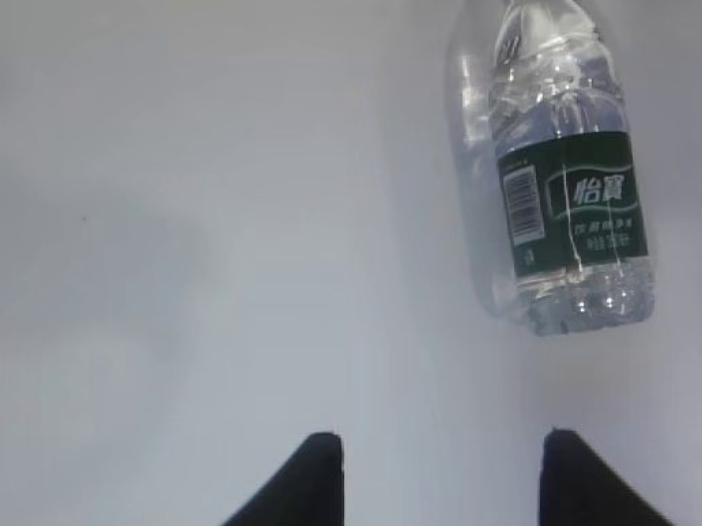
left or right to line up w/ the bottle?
Right, I think.
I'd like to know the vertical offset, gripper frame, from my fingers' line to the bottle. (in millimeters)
Estimate: 45mm up.
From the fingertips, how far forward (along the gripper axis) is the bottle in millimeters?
Still 189mm.
